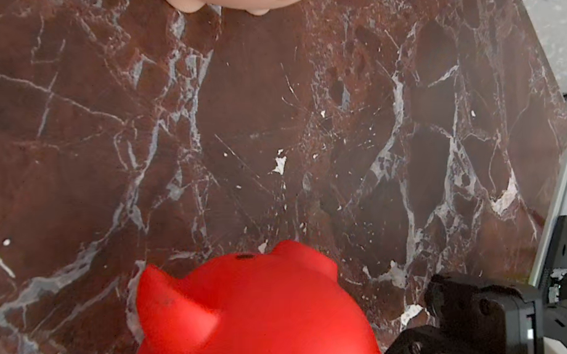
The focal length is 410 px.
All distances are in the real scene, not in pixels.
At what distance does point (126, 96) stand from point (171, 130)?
0.026 metres

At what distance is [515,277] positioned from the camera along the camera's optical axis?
1.376ft

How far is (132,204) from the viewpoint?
207 mm

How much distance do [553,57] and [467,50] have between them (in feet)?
0.940

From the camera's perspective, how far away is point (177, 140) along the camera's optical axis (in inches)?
8.87

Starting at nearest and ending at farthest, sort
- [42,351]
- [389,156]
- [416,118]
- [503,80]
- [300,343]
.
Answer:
1. [300,343]
2. [42,351]
3. [389,156]
4. [416,118]
5. [503,80]

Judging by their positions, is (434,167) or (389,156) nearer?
(389,156)

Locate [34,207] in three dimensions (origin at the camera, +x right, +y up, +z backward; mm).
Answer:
(-106, -13, -184)

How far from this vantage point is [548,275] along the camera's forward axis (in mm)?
448

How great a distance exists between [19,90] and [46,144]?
23mm

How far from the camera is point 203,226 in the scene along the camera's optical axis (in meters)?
0.226

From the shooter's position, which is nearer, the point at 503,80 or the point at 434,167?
the point at 434,167

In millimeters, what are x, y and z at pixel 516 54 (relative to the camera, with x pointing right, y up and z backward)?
(273, 133, -481)

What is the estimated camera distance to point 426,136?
355mm

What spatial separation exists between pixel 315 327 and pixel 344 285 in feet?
0.523

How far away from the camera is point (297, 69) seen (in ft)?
0.920

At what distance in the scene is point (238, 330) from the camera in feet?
0.408

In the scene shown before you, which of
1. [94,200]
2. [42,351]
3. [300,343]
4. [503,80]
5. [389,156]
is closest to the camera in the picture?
[300,343]

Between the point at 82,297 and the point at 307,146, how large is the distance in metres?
0.155

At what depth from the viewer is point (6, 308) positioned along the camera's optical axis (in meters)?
0.172

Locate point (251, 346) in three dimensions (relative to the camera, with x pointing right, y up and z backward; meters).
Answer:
(-0.009, -0.048, -0.121)

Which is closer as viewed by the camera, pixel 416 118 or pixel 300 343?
pixel 300 343

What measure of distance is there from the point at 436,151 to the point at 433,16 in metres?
0.119
